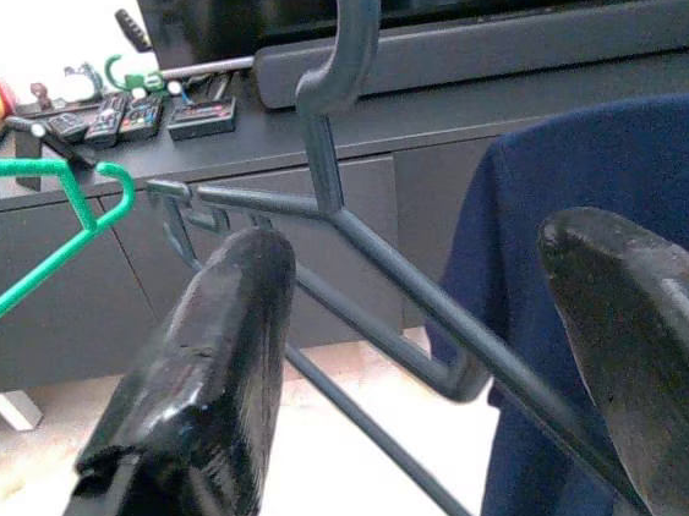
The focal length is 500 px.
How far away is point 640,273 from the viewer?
68 millimetres

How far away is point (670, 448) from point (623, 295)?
21 millimetres

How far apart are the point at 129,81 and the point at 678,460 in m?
1.060

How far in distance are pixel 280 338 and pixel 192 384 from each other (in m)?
0.027

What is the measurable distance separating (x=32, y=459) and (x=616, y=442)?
1361 mm

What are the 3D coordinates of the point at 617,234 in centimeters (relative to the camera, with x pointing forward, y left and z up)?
(7.6, -4.2, 0.4)

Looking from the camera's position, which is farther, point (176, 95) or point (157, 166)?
point (176, 95)

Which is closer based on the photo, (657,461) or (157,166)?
(657,461)

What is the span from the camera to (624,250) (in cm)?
7.2

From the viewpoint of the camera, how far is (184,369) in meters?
0.059

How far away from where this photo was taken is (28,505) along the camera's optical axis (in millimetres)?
1029

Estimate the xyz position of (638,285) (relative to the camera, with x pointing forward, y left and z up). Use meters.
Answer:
(0.067, -0.040, -0.004)

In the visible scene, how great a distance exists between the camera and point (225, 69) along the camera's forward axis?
0.882 m

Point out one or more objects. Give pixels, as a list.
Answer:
- dark grey hanger [334,209]

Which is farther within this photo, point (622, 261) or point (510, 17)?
point (510, 17)

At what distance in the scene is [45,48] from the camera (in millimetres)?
991

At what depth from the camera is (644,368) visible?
0.067 metres

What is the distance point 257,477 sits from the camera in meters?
0.071
